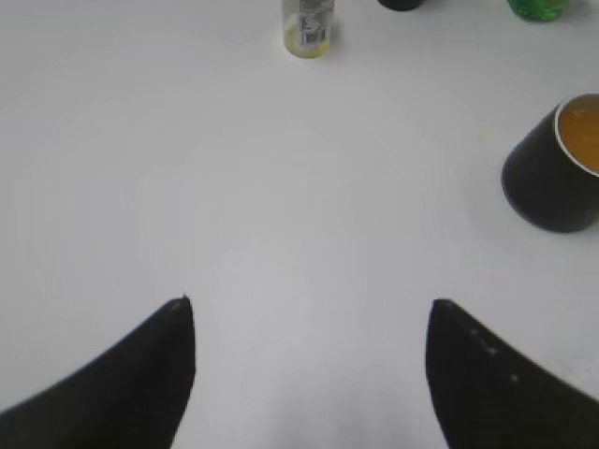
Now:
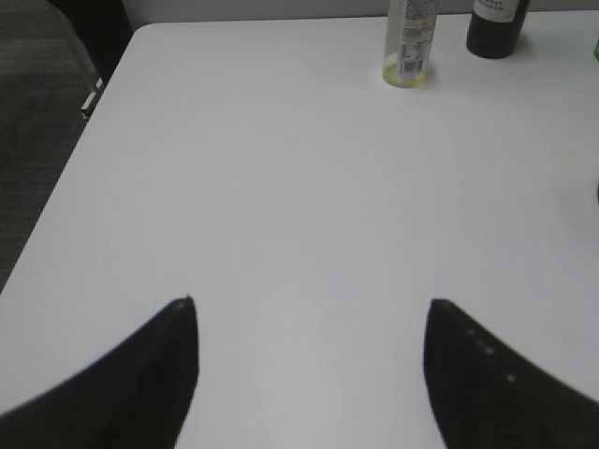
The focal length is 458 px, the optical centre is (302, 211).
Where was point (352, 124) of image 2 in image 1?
[255, 115]
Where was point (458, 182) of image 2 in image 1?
[370, 183]
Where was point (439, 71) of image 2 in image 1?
[344, 31]
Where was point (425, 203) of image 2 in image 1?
[339, 212]
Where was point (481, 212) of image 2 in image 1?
[394, 218]
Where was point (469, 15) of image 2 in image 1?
out of view
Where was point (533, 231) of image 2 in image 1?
[445, 234]
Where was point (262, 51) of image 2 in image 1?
[138, 14]
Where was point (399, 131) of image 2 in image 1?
[306, 121]
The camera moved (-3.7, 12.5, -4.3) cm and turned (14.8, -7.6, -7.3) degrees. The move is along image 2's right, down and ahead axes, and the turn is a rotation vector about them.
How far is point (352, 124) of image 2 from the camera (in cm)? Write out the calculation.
Match in image 1: (255, 115)
Lens distortion: small
Without the rotation = (255, 115) rotated by (-14.8, 7.6, 7.3) degrees = (321, 233)
Shift in y = 233 - 124 = 109 px
Pixels from centre = 233 - 211 = 22 px
Depth = (focal length * move down - pixels from centre * move ahead) / shift = (458 * 12.5 - 22 * (-4.3)) / 109 = (5725 - (-94.6)) / 109 = 5819.6 / 109 = 53.4 cm
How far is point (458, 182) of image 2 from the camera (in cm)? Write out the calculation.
Match in image 1: (370, 183)
Lens distortion: small
Without the rotation = (370, 183) rotated by (-14.8, 7.6, 7.3) degrees = (431, 317)
Shift in y = 317 - 182 = 135 px
Pixels from centre = 317 - 211 = 106 px
Depth = (focal length * move down - pixels from centre * move ahead) / shift = (458 * 12.5 - 106 * (-4.3)) / 135 = (5725 - (-455.8)) / 135 = 6180.8 / 135 = 45.8 cm
